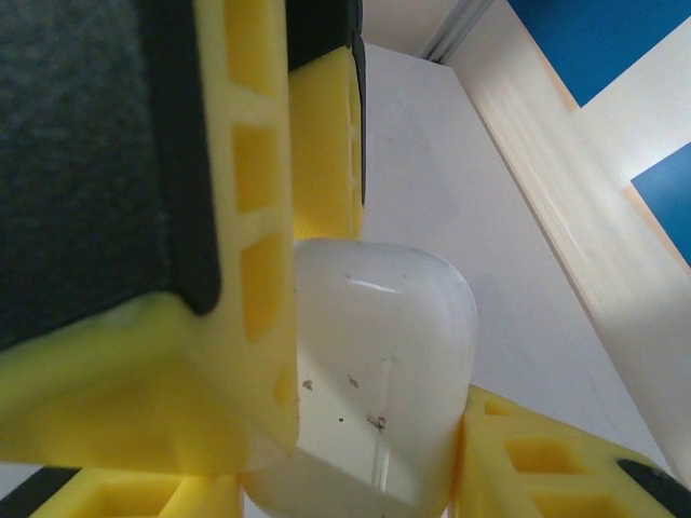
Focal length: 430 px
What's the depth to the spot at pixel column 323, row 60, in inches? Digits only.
3.4
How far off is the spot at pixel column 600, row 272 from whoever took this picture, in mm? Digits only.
570
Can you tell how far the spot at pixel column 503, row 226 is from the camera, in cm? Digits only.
58.0
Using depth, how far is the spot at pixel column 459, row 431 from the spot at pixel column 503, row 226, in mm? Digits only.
550
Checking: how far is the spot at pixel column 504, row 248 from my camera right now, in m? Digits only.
0.555
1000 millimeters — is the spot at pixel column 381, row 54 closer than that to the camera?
yep
